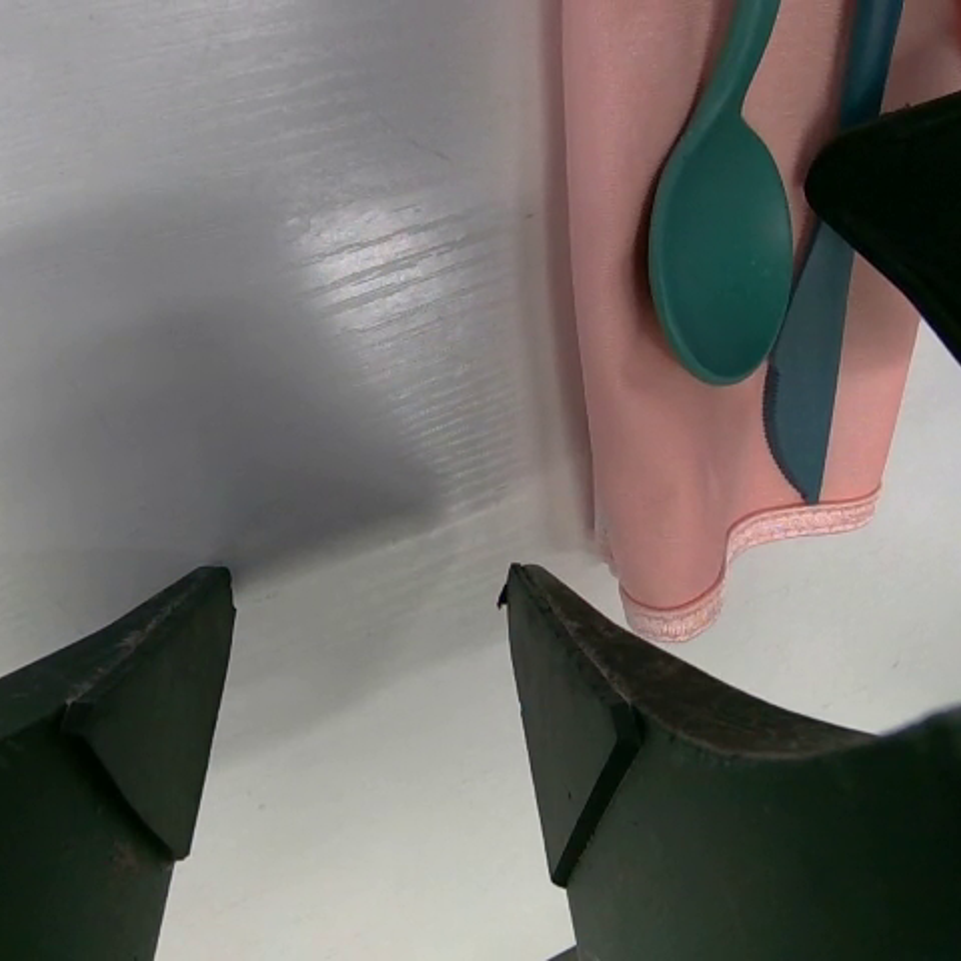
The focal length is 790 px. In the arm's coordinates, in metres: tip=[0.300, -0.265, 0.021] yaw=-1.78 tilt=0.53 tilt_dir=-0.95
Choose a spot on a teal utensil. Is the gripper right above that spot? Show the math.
Teal utensil: at (807, 349)
Spot straight below the gripper: (348, 546)
Offset right in the picture ≈ 0.097 m
Offset up in the picture ≈ 0.033 m
Picture right, in the arm's axes = (cos(yaw), sin(yaw)) = (cos(-1.78), sin(-1.78)) = (-0.208, -0.978)
Picture up, in the arm's axes = (-sin(yaw), cos(yaw)) = (0.978, -0.208)
Move = offset right × picture right + offset up × picture up = 0.097 × (-0.208, -0.978) + 0.033 × (0.978, -0.208) = (0.012, -0.102) m
Target = tip + move = (0.300, -0.265) + (0.012, -0.102) = (0.312, -0.367) m
Length of the move = √(0.012² + (-0.102)²) = 0.103 m
Lined up (within 0.02 m)? 0.103 ≥ 0.02, so no
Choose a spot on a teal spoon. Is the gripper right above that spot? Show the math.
Teal spoon: at (719, 219)
Spot straight below the gripper: (348, 546)
Offset right in the picture ≈ 0.063 m
Offset up in the picture ≈ 0.063 m
Picture right, in the arm's axes = (cos(yaw), sin(yaw)) = (cos(-1.78), sin(-1.78)) = (-0.208, -0.978)
Picture up, in the arm's axes = (-sin(yaw), cos(yaw)) = (0.978, -0.208)
Move = offset right × picture right + offset up × picture up = 0.063 × (-0.208, -0.978) + 0.063 × (0.978, -0.208) = (0.049, -0.075) m
Target = tip + move = (0.300, -0.265) + (0.049, -0.075) = (0.349, -0.340) m
Length of the move = √(0.049² + (-0.075)²) = 0.090 m
Lined up (within 0.02 m)? 0.090 ≥ 0.02, so no
